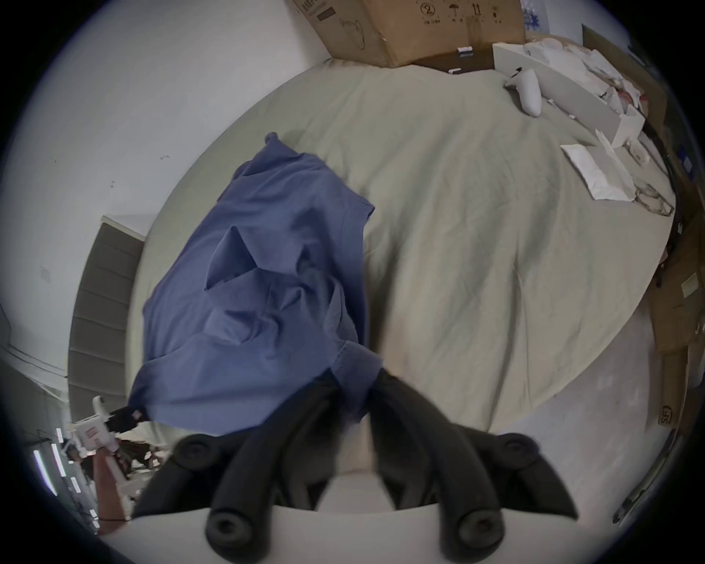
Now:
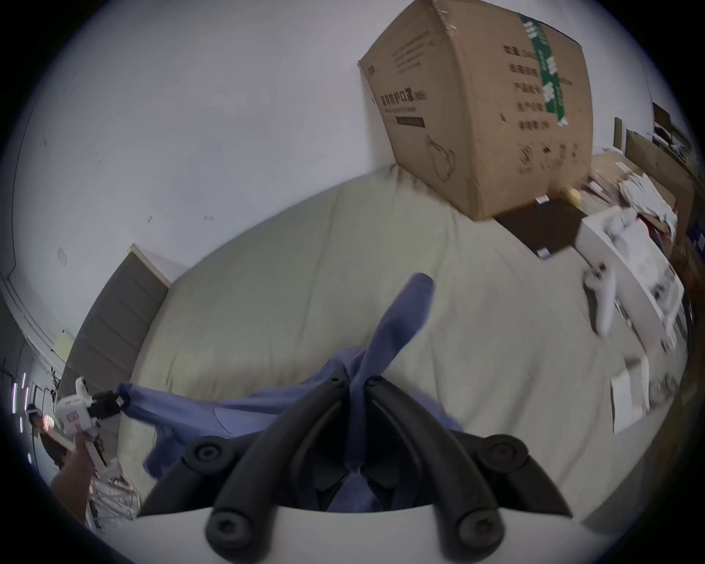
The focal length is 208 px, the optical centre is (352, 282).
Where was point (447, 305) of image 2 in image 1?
[353, 111]
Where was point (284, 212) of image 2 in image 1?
[231, 125]
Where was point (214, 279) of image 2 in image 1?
[177, 200]
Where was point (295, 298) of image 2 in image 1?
[234, 164]
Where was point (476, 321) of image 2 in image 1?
[379, 112]
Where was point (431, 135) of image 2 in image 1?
[341, 16]
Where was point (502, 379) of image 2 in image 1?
[408, 137]
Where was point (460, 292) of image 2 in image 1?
[366, 102]
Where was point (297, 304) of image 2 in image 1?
[236, 166]
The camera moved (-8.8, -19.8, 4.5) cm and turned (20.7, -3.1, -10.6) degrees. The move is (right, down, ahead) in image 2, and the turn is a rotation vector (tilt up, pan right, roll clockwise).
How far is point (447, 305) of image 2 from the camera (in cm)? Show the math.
In image 1: (353, 111)
Lens distortion: too large to triangulate
Estimated depth ≈ 30.4 cm
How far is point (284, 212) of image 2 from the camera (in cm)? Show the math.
In image 1: (231, 125)
Lens distortion: too large to triangulate
Estimated depth ≈ 85.9 cm
